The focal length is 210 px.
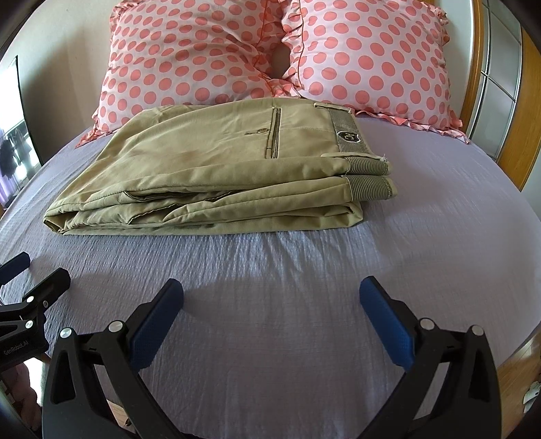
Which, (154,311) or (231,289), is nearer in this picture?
(154,311)

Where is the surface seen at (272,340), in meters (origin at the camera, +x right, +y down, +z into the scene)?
(0.001, 0.060, 0.093)

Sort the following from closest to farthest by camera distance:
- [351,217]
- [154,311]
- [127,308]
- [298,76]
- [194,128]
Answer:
[154,311] < [127,308] < [351,217] < [194,128] < [298,76]

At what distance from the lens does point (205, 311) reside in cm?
10.4

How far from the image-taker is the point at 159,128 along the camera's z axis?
24.2 centimetres

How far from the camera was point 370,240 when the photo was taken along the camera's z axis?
5.34 inches

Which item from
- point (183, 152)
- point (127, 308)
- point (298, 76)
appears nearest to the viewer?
point (127, 308)

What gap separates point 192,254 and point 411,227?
0.165m

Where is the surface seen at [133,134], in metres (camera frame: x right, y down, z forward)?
(-0.206, -0.129, 0.253)

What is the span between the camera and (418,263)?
119 mm

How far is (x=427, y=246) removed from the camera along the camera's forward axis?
5.05 inches

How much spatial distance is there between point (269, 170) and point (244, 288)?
7.3 cm

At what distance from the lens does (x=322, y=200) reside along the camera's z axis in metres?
0.129

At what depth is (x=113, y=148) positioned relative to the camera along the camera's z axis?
232mm

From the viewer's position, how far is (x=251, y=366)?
0.083 m

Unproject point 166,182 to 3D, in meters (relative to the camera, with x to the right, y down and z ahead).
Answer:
(-0.068, -0.024, 0.125)

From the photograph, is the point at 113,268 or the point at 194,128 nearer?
the point at 113,268

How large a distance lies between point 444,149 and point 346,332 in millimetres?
379

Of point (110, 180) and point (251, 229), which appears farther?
point (110, 180)

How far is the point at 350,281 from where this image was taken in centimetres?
11.5

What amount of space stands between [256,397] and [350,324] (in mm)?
61

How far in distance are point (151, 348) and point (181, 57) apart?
48.1 centimetres

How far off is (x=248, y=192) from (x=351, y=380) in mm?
121
